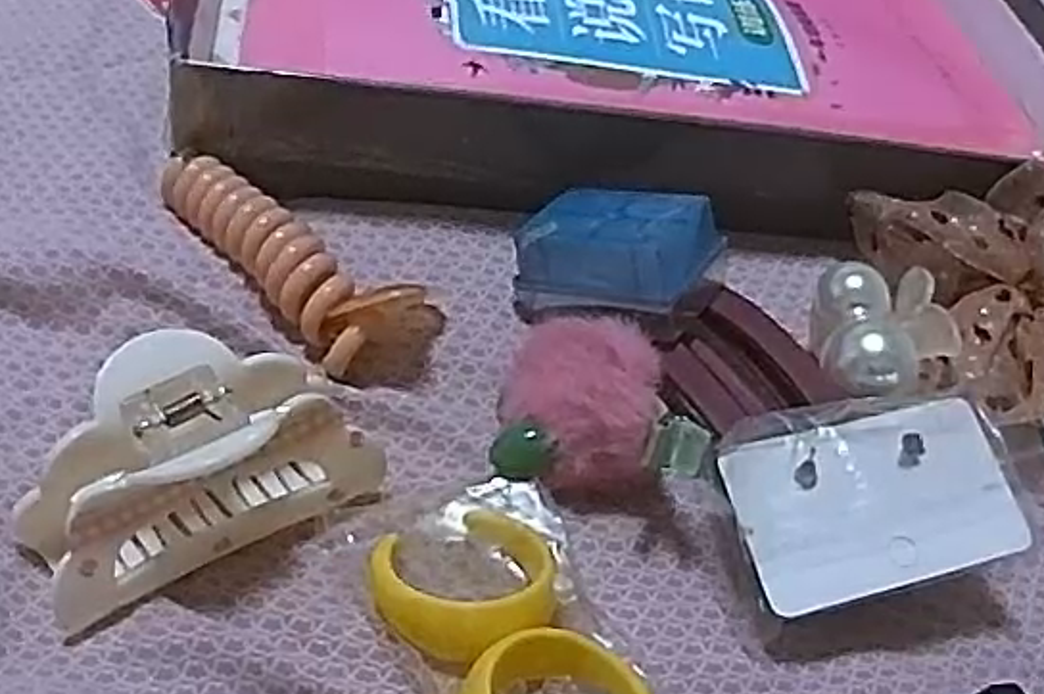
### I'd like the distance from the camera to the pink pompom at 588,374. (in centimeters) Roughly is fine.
25

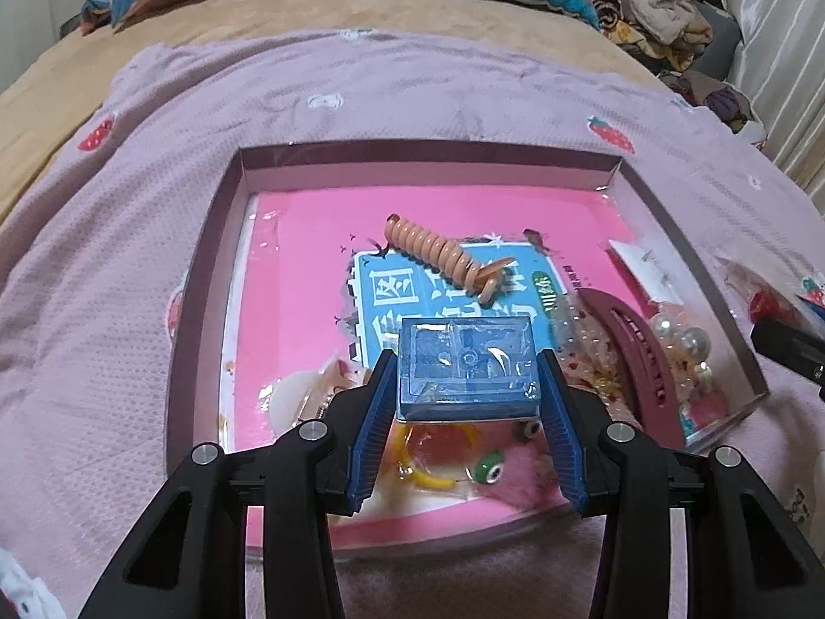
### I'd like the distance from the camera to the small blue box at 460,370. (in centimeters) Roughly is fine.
10

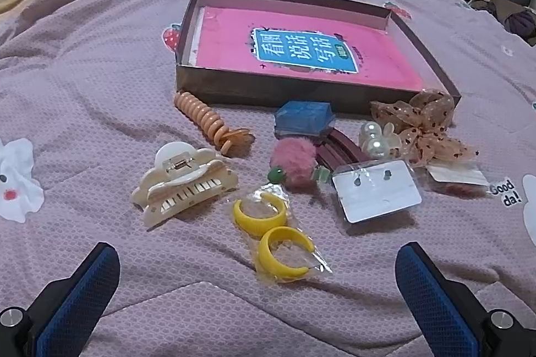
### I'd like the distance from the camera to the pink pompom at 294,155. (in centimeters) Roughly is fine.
25

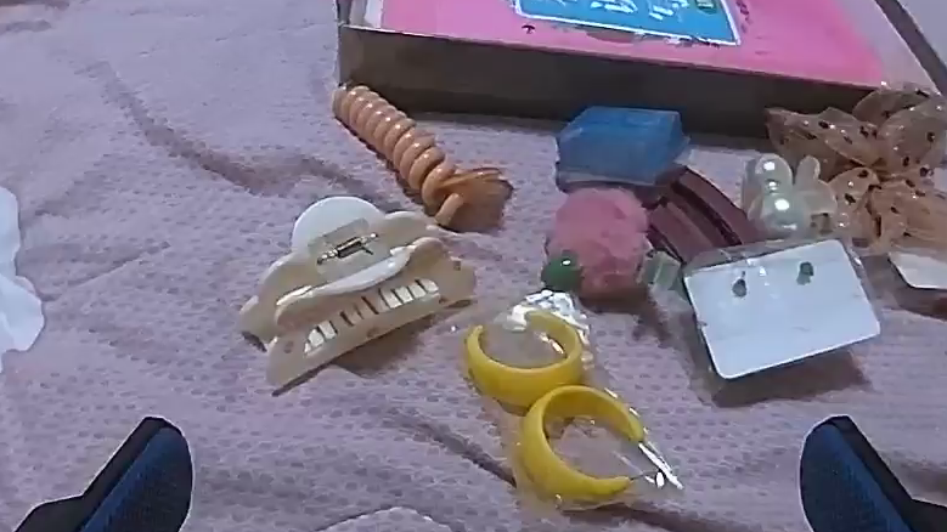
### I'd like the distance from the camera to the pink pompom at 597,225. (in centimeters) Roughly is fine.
25

